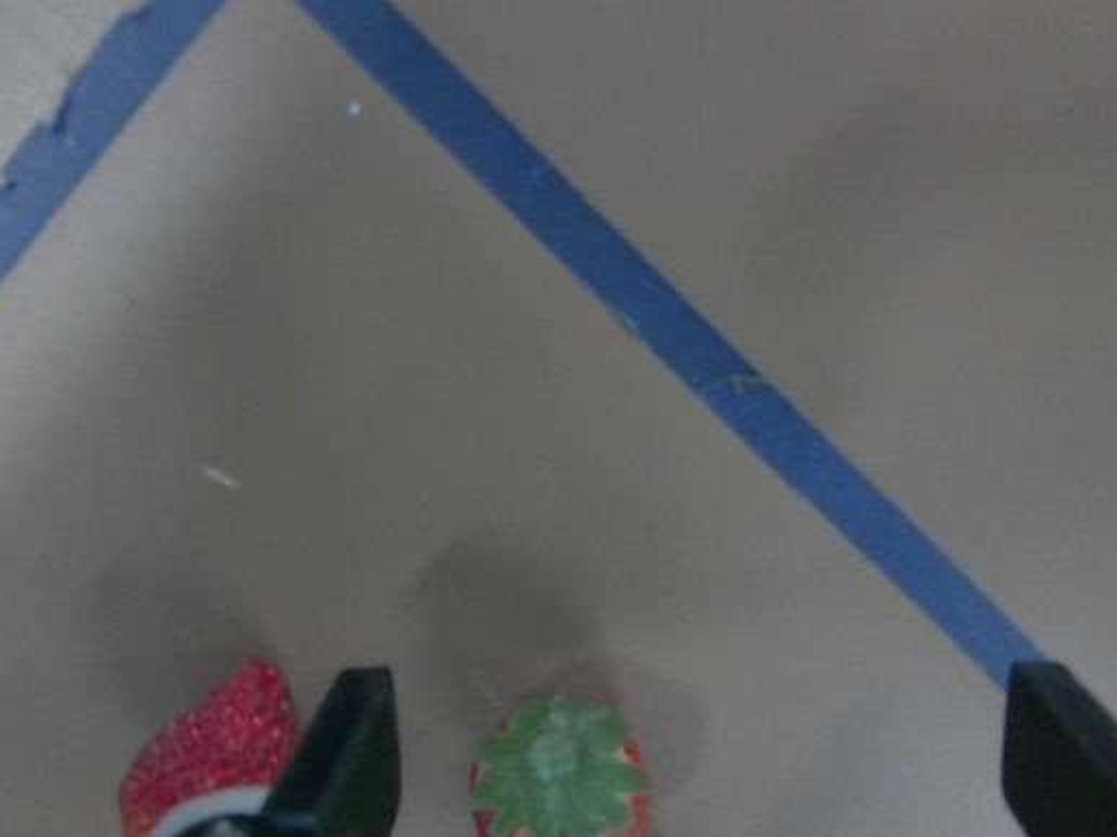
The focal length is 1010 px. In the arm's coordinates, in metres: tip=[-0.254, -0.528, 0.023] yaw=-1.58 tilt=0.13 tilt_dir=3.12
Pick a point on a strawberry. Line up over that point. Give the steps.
Strawberry: at (559, 786)
Where the gripper would land: (690, 627)
Error right in the image ≈ -0.022 m
Error up in the image ≈ -0.016 m
Image right, in the arm's axes = (cos(yaw), sin(yaw)) = (cos(-1.58), sin(-1.58)) = (-0.009, -1.000)
Image up, in the arm's axes = (-sin(yaw), cos(yaw)) = (1.000, -0.009)
Move = error right × image right + error up × image up = -0.022 × (-0.009, -1.000) + (-0.016) × (1.000, -0.009) = (-0.016, 0.022) m
New position = tip + move = (-0.254, -0.528) + (-0.016, 0.022) = (-0.270, -0.506) m
Length of the move = √((-0.016)² + 0.022²) = 0.027 m
Already lined up (within 0.02 m)? 0.027 ≥ 0.02, so no
